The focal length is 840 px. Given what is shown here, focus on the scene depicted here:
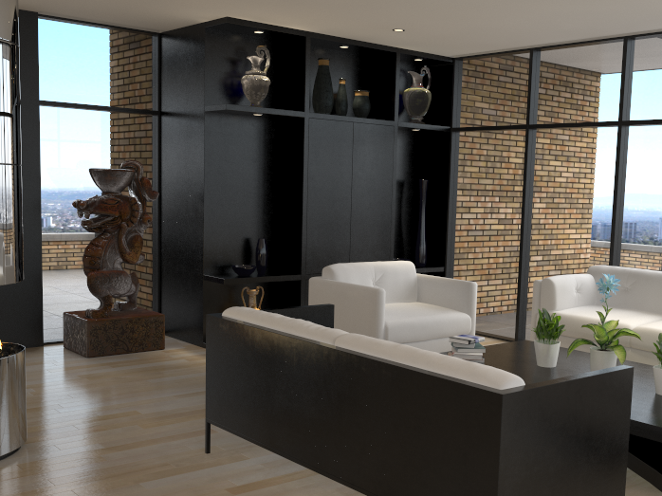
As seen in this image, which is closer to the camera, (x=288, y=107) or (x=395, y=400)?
(x=395, y=400)

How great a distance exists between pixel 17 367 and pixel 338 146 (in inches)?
154

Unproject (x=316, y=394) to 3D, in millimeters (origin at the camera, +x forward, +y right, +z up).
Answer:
(3660, -64, -646)

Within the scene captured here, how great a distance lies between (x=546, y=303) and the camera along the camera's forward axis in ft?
21.1

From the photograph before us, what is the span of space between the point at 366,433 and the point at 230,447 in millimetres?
1405

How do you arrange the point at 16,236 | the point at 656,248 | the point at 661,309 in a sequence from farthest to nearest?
the point at 656,248 > the point at 661,309 > the point at 16,236

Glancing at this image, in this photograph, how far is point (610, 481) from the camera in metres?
3.26

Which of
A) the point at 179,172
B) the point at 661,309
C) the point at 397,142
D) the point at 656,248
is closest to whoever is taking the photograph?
the point at 661,309

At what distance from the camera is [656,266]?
669cm

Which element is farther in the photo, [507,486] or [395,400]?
[395,400]

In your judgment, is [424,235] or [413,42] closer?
[413,42]

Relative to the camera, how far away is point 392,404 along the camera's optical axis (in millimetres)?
3262

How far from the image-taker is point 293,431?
3.81 m

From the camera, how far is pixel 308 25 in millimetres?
7029

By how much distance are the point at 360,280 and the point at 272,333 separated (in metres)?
2.46

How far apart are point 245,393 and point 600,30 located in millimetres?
4380

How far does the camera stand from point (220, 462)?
432 centimetres

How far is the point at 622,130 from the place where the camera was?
271 inches

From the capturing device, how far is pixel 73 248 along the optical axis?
7452mm

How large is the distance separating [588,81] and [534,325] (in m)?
2.26

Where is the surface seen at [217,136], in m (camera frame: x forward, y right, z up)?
(7.25, -0.95, 0.94)

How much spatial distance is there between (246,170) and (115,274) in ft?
4.71

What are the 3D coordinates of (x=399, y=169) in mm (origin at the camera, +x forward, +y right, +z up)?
(8536, 703, 798)
